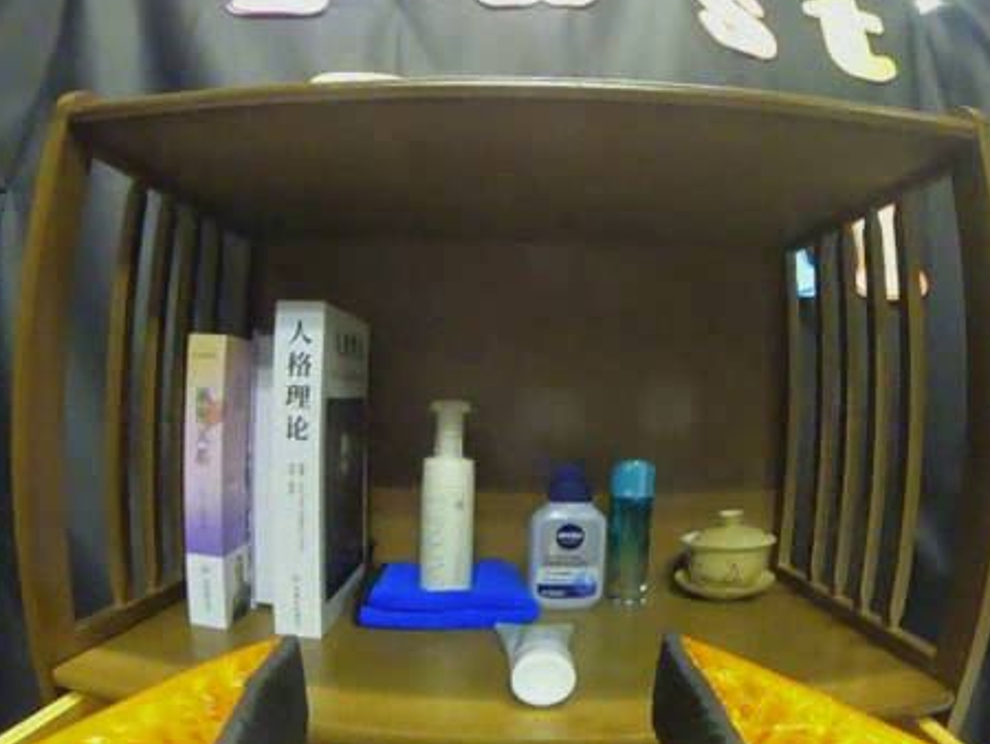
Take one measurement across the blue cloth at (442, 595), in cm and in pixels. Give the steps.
Real size ≈ 12.3 cm
Opposite edges: (365, 597), (528, 593)
Apparent size = √((528 − 365)² + (597 − 593)²) = 163 px
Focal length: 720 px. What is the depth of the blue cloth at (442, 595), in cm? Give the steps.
Depth = focal length × real size ÷ apparent size = 720 × 12.3 ÷ 163 = 54.3 cm
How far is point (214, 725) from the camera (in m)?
0.10
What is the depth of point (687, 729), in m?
0.12
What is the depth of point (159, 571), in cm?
48.5
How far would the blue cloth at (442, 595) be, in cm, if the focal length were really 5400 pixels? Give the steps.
Depth = focal length × real size ÷ apparent size = 5400 × 12.3 ÷ 163 = 407.5 cm
